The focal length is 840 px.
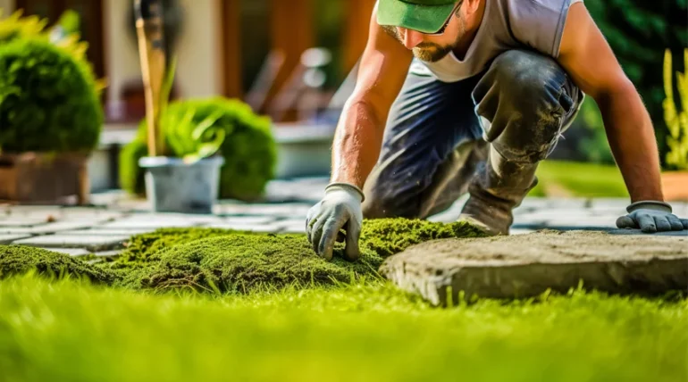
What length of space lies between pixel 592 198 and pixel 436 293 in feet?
13.1

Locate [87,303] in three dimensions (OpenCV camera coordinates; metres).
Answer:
(-0.55, 0.24, 1.79)

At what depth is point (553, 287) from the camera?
2.07 m

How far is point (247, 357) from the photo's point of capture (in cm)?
141

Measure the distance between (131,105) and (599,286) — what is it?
1028 cm

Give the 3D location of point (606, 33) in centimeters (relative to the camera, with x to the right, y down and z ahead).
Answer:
(217, -130, 692)

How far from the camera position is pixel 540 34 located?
2.73 m

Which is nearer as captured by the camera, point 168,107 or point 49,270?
point 49,270

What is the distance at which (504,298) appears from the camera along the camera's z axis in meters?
2.05

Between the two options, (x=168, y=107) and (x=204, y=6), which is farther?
(x=204, y=6)

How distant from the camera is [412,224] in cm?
298

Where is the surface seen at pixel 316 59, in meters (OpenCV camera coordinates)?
(-0.39, -1.88, 11.93)

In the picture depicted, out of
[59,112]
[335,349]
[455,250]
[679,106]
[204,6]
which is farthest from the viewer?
[204,6]

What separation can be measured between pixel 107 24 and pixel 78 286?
1022 cm

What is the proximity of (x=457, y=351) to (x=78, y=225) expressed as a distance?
10.3 ft

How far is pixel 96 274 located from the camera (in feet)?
8.25

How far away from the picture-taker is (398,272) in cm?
231

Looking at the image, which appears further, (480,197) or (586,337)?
(480,197)

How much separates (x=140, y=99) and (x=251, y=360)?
10750 millimetres

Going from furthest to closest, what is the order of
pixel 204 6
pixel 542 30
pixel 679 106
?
pixel 204 6
pixel 679 106
pixel 542 30

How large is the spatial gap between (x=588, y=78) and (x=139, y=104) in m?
9.69

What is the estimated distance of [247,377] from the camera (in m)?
1.32

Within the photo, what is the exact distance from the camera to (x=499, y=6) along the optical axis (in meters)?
2.75
